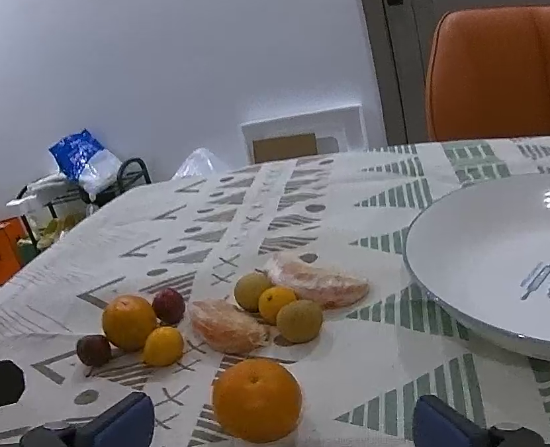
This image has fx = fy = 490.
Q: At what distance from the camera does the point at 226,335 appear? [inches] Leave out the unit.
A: 11.7
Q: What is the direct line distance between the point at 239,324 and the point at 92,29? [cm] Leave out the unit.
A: 194.9
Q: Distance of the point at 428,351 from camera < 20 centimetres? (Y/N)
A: N
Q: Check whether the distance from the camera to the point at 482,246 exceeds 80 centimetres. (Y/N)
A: N
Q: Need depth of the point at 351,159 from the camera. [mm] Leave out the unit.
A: 581
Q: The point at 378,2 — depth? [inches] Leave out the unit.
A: 62.8
